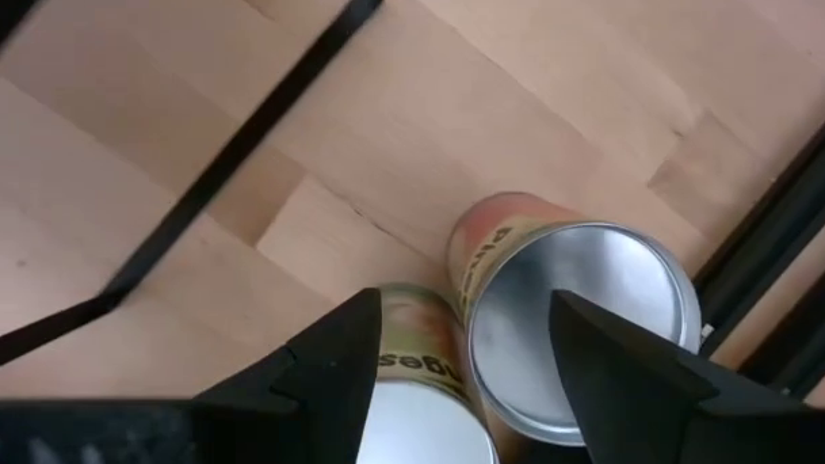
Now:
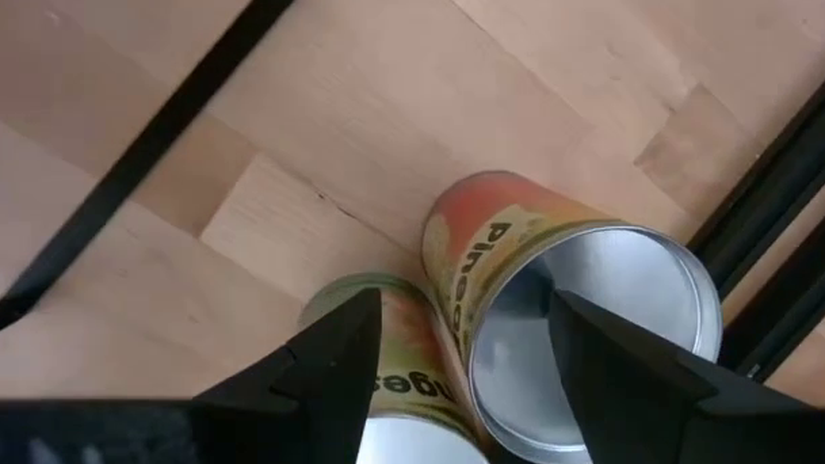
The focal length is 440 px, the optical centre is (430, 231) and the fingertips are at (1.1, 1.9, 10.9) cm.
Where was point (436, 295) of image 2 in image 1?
[453, 296]
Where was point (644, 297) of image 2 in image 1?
[630, 292]
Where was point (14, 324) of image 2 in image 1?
[105, 317]
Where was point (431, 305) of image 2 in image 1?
[452, 311]
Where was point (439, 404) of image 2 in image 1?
[448, 382]
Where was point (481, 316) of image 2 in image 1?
[480, 300]
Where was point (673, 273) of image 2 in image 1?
[656, 271]
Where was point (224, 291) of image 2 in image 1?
[273, 294]
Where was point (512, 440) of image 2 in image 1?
[513, 418]
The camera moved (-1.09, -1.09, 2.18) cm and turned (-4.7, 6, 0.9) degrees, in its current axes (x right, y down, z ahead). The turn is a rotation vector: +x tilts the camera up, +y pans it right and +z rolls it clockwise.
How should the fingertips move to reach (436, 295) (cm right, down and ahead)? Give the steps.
In image 1: (453, 296)
Lens distortion: small
Without the rotation = (453, 296) rotated by (4.7, -6, -0.9) degrees = (408, 259)
Disparity in y = 259 − 295 = -36 px
Pixels from centre = 259 − 231 = 28 px
Depth = (focal length × move down − pixels from centre × move ahead) ÷ disparity = (440 × (-1.09) − 28 × 2.18) ÷ (-36) = (-479.6 − 61.04) ÷ (-36) = -540.64 ÷ (-36) = 15.0 cm
Right of the camera = (x − centre x) × depth ÷ focal length = (436 − 430) × 15.0 ÷ 440 = 0.2 cm
Down from the camera = (y − centre y) × depth ÷ focal length = (295 − 231) × 15.0 ÷ 440 = 2.2 cm
From the fingertips = (right, down, depth) − fingertips = (0.2, 2.2, 15.0) − (1.1, 1.9, 10.9) = (-0.9, 0.3, 4.1) cm
Would the fingertips close on that exact spot? no
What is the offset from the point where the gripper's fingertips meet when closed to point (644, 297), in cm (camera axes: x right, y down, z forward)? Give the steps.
In image 1: (630, 292)
Lens distortion: small
Without the rotation = (630, 292) rotated by (4.7, -6, -0.9) degrees = (576, 251)
Disparity in x = 576 − 644 = -68 px
Pixels from centre = 576 − 430 = 146 px
Depth = (focal length × move right − pixels from centre × move ahead) ÷ disparity = (440 × (-1.09) − 146 × 2.18) ÷ (-68) = (-479.6 − 318.28) ÷ (-68) = -797.88 ÷ (-68) = 11.7 cm
Right of the camera = (x − centre x) × depth ÷ focal length = (644 − 430) × 11.7 ÷ 440 = 5.7 cm
Down from the camera = (y − centre y) × depth ÷ focal length = (297 − 231) × 11.7 ÷ 440 = 1.8 cm
From the fingertips = (right, down, depth) − fingertips = (5.7, 1.8, 11.7) − (1.1, 1.9, 10.9) = (4.6, -0.1, 0.8) cm
Would the fingertips close on that exact spot? maybe
